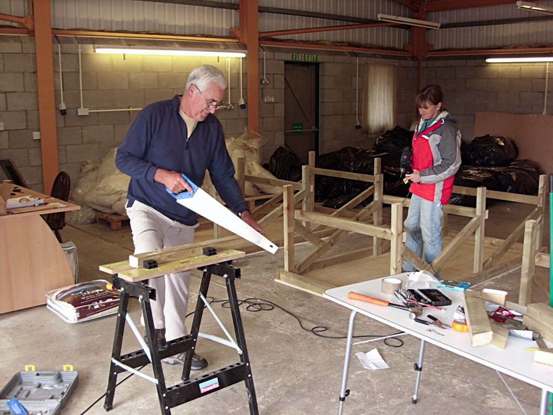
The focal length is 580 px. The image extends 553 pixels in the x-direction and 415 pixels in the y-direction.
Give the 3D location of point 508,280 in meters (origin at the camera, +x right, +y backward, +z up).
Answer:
(2.16, -5.43, -0.68)

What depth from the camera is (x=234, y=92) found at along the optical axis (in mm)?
10000

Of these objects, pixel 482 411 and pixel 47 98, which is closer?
pixel 482 411

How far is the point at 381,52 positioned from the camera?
12711mm

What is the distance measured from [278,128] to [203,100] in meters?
7.61

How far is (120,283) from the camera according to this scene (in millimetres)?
2904

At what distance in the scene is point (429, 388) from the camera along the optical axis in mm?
3381

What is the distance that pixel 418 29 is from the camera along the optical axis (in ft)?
44.0

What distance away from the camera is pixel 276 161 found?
9.89 meters

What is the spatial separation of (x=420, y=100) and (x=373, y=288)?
2482 millimetres

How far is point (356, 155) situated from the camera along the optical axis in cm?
943

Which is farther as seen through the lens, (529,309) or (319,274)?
(319,274)

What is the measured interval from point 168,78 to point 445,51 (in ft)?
22.6

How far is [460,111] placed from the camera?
12945mm

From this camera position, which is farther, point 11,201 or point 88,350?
point 11,201

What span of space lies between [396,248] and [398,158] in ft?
18.1

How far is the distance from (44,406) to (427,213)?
3304 mm

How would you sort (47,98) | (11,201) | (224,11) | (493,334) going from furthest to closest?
(224,11), (47,98), (11,201), (493,334)

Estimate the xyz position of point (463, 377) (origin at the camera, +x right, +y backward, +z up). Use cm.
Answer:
(113, -351, -103)

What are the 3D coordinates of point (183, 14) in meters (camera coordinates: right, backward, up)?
(-1.50, -9.38, 3.11)

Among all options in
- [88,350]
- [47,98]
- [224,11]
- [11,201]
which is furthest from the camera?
[224,11]

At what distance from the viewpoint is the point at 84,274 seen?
18.3ft

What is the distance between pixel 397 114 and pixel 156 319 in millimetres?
10812
